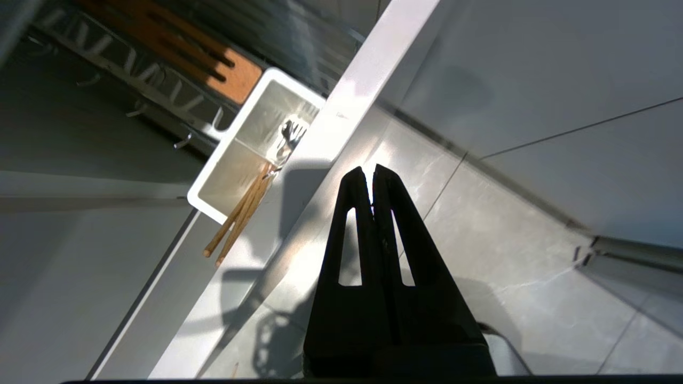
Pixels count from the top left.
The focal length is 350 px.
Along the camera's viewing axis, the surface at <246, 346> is 96.3 centimeters out.
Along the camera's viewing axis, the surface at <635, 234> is 65.6 centimeters out.
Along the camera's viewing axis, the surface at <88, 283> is 37.1 centimeters out.
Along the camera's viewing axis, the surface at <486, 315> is 91.3 centimeters out.
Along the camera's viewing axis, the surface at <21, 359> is 33.5 centimeters out.
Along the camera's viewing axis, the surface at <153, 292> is 53.3 centimeters out.
